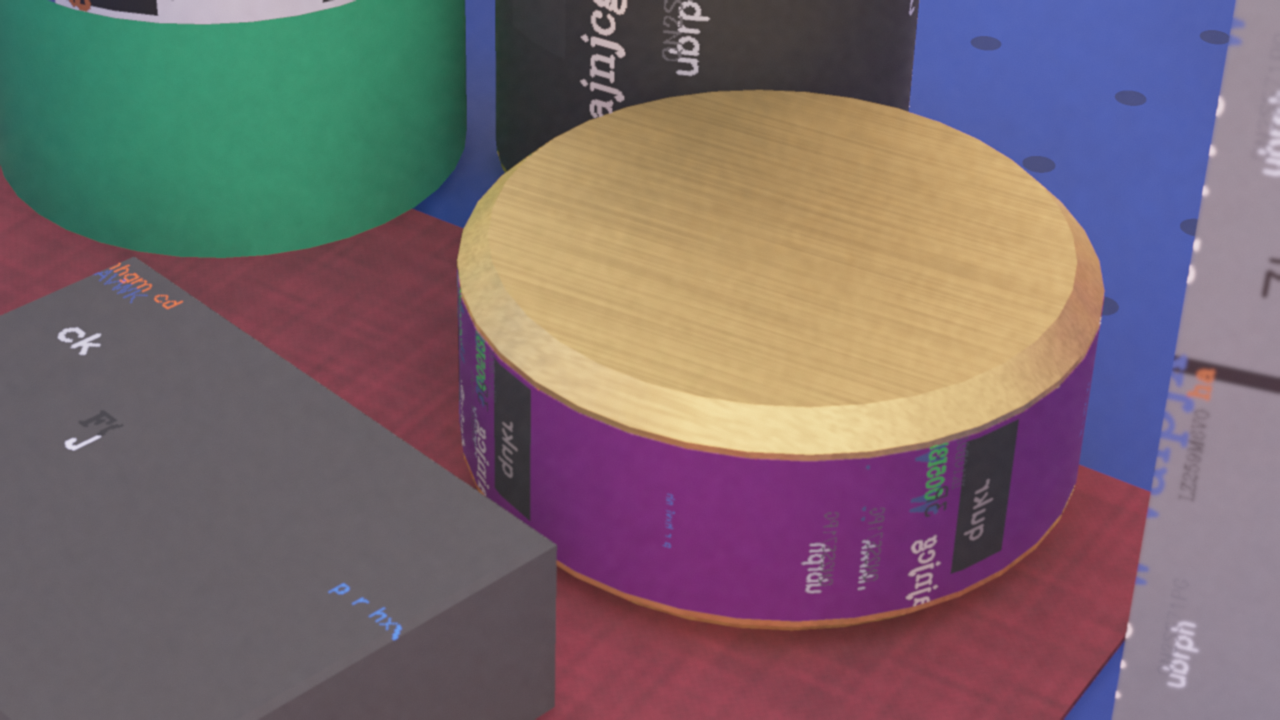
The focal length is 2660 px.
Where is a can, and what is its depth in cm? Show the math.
Position in the image: (776, 356)
Endpoints: (458, 343), (1091, 376)
Size in the image = sqrt((1091 - 458)^2 + (376 - 343)^2) = 634 px
Real size ≈ 8.1 cm
Distance from the camera = focal length * real size / size in the image = 2660 * 8.1 / 634 = 34.0 cm
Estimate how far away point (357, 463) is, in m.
0.320
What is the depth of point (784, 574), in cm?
32.7
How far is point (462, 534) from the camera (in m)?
0.309
